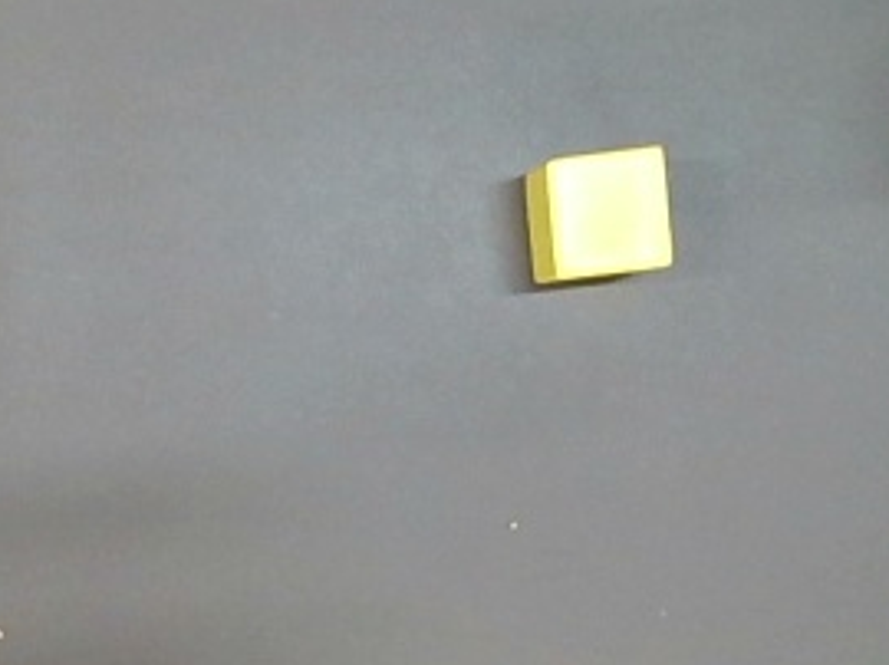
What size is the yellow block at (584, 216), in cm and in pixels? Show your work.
Real size ≈ 5.6 cm
Opposite edges: (531, 223), (668, 206)
Size in pixels = √((668 − 531)² + (223 − 206)²) = 138 px
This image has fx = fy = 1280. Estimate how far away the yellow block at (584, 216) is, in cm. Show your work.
Depth = focal length × real size ÷ size in pixels = 1280 × 5.6 ÷ 138 = 51.9 cm
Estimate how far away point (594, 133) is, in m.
0.566
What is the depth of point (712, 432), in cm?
58.6
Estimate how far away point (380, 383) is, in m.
0.583
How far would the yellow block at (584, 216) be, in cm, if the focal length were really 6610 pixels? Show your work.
Depth = focal length × real size ÷ size in pixels = 6610 × 5.6 ÷ 138 = 268.2 cm
